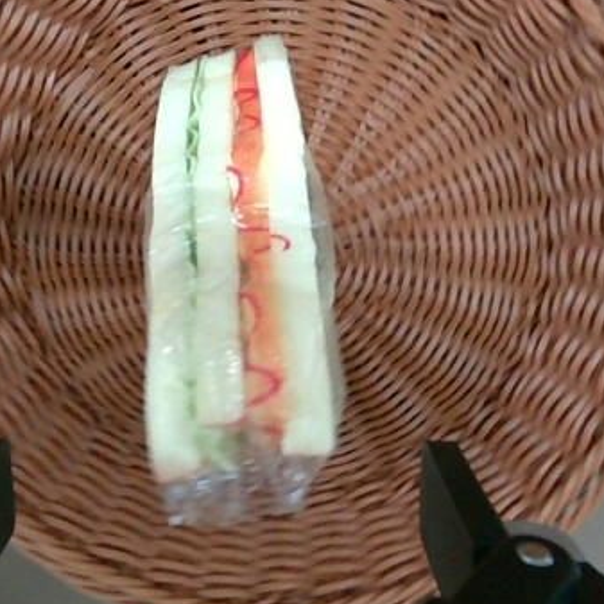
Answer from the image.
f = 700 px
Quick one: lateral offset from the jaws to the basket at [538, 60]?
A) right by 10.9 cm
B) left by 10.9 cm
A
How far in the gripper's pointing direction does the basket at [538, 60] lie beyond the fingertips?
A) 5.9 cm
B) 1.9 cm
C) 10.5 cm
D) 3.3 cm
C
